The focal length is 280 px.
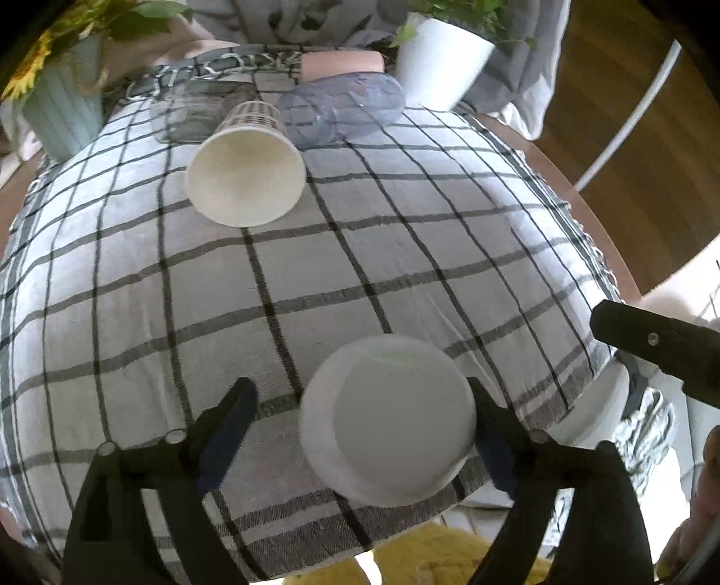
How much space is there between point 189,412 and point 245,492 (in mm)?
50

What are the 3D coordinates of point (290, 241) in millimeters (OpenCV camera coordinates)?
(-44, -42, 175)

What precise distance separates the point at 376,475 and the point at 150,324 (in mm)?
146

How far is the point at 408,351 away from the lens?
0.292ft

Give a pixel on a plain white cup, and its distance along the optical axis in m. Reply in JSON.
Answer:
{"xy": [387, 419], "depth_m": 0.077}

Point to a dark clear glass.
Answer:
[194, 113]

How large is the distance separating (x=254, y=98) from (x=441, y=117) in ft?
0.922

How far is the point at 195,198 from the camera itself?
0.141 meters

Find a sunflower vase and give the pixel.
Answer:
(59,108)

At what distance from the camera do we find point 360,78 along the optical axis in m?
0.192

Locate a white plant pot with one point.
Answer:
(439, 68)

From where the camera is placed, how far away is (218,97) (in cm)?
16.8

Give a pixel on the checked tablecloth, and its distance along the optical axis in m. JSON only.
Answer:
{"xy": [315, 270], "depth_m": 0.169}

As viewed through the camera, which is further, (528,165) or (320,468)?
(528,165)

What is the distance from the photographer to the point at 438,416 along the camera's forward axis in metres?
0.080

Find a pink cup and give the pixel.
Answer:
(342, 63)

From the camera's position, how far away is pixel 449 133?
12.22 inches

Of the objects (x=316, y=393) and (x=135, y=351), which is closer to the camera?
(x=316, y=393)

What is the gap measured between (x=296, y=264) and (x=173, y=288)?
0.265 feet

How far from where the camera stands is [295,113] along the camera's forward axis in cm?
18.7

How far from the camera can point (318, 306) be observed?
15.9 centimetres

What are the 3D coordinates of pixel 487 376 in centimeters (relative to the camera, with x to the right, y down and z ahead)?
(8.5, 4.6, 16.1)

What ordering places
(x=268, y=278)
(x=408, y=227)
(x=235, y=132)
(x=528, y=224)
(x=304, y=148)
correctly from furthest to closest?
(x=528, y=224), (x=304, y=148), (x=408, y=227), (x=268, y=278), (x=235, y=132)
